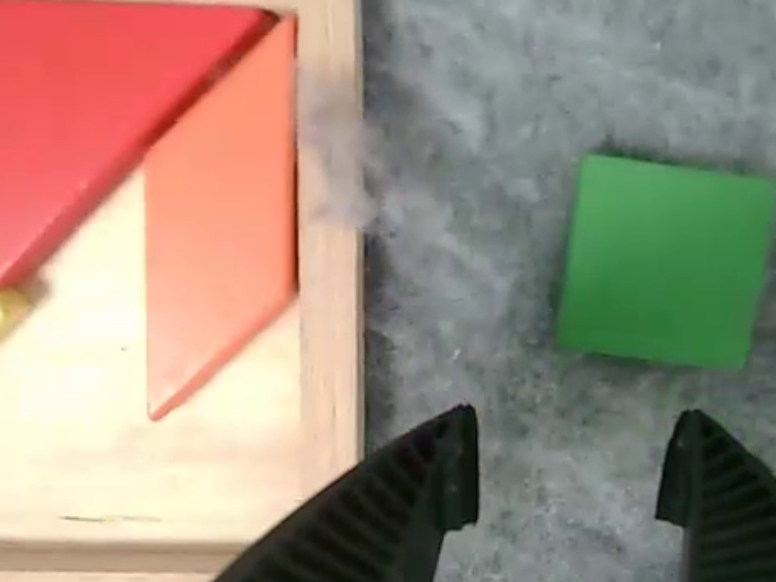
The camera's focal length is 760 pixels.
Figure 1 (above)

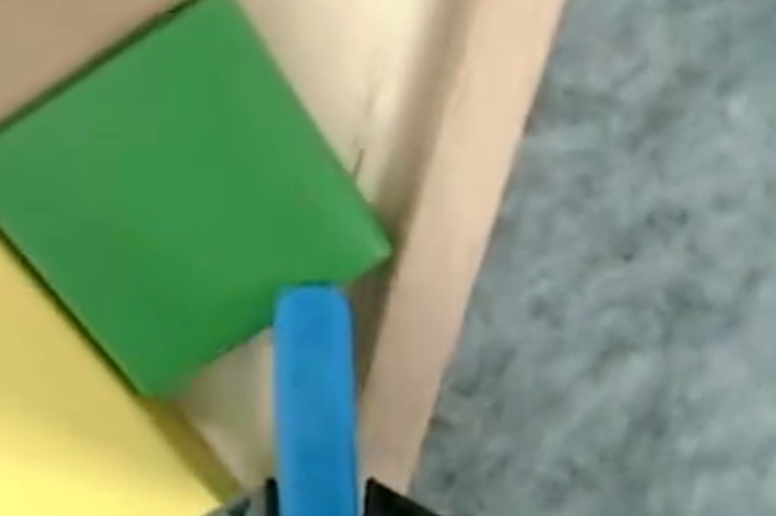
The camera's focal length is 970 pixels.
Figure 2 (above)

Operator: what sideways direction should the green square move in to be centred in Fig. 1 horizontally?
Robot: left
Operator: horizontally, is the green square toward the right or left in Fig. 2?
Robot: left
